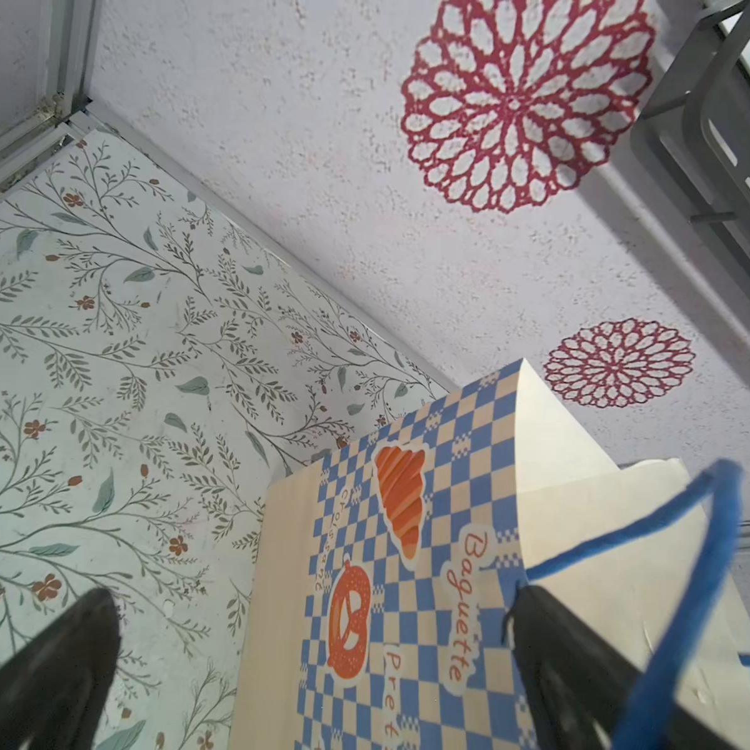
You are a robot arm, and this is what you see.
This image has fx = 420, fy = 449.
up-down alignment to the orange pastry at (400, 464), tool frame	Down by 6.9 cm.
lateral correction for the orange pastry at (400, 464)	Right.
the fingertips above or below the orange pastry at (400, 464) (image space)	Below.
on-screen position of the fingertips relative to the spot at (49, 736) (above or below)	Above.
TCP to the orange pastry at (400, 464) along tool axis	13.7 cm.
